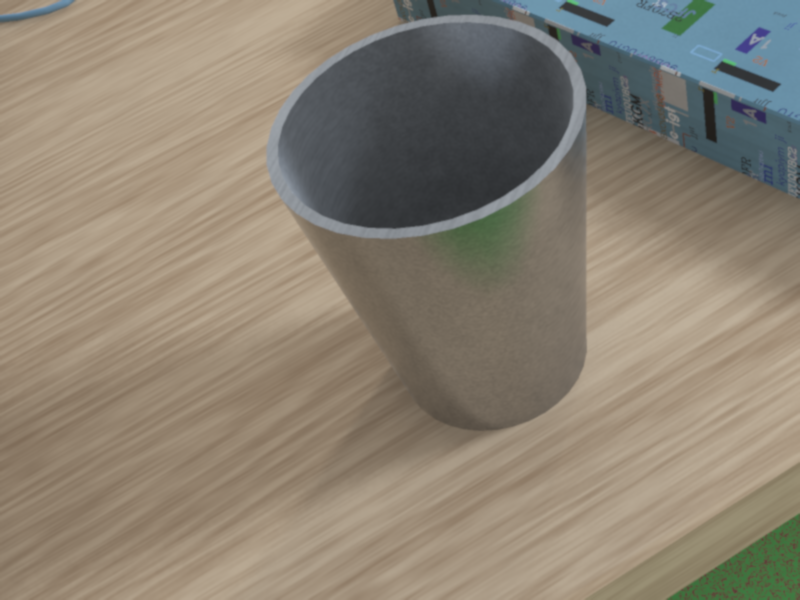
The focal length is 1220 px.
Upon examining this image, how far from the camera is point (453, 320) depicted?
11.77 inches

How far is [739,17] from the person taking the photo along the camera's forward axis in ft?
1.272

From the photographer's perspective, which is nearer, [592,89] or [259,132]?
[592,89]

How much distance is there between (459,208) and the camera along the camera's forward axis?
359mm

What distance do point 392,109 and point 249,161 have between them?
129 mm

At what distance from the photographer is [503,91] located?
0.327 meters

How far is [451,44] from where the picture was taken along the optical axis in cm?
32.3

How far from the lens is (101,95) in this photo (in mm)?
503

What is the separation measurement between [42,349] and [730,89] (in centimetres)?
23.9

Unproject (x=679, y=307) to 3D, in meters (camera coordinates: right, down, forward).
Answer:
(0.082, 0.002, 0.359)

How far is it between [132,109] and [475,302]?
247 mm

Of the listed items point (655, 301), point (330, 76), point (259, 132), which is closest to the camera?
point (330, 76)

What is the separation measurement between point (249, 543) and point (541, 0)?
0.683 feet

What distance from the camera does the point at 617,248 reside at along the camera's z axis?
0.380 m

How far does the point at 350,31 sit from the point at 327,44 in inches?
0.43

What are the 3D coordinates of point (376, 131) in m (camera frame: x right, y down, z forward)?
(-0.006, -0.046, 0.336)

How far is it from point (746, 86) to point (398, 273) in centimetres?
14.5

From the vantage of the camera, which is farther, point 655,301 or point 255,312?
point 255,312

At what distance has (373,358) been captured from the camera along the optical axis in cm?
37.5

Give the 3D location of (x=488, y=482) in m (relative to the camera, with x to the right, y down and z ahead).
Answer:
(0.024, 0.050, 0.336)

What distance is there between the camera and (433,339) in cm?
30.8

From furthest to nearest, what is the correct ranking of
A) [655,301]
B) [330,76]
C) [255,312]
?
[255,312] → [655,301] → [330,76]
